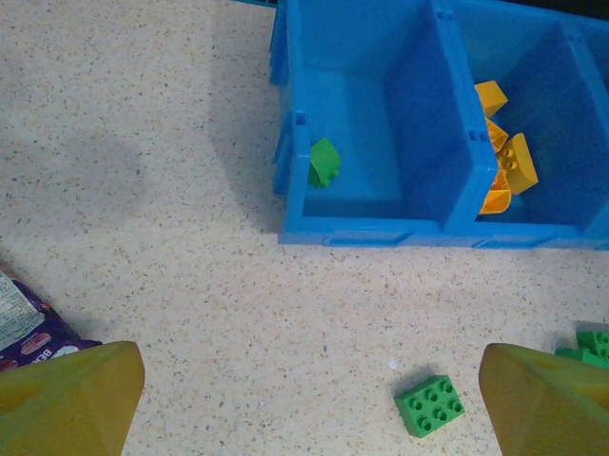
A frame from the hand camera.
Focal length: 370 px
Question: Would a robot be mistaken if it reported that the purple packet seen at (34, 334) appears right of the green brick seen at (593, 341) in the camera image?
Answer: yes

Question: Reading the photo row by row from the top, which of the yellow lego seen at (515, 156) or the purple packet seen at (34, 334) would you reach first?
Answer: the yellow lego

Question: Compared with the green lego seen at (428, 406), which side edge of the frame is the purple packet seen at (34, 334) farther from, right or left?
Answer: right

Question: A hand reaching in from which edge of the photo is less likely to knock the green lego seen at (428, 406), left or right?
Answer: left

Question: Does the left half of the photo contain more or less of the green brick seen at (593, 341) than the right half?
Answer: less

